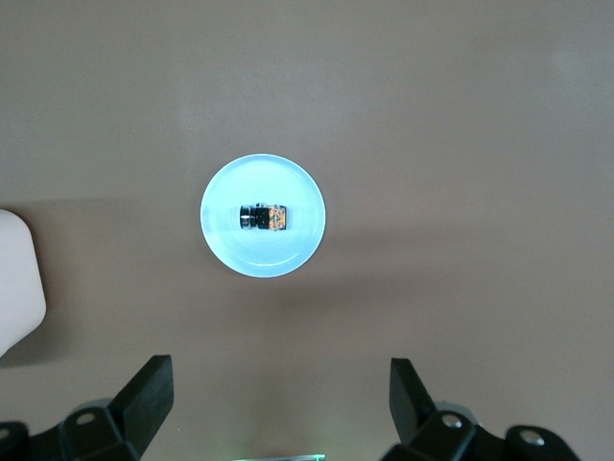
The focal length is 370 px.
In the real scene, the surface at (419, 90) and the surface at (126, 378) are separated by 26 inches, point to point.
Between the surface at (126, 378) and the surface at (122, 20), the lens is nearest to the surface at (122, 20).
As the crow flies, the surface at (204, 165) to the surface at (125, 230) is 6 inches.
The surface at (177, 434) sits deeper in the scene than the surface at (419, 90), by 4 inches.
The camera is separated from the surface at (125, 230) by 22 inches.
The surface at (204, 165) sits 22 inches from the camera.
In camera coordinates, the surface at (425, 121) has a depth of 22 inches.
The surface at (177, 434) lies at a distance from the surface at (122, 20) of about 26 inches.
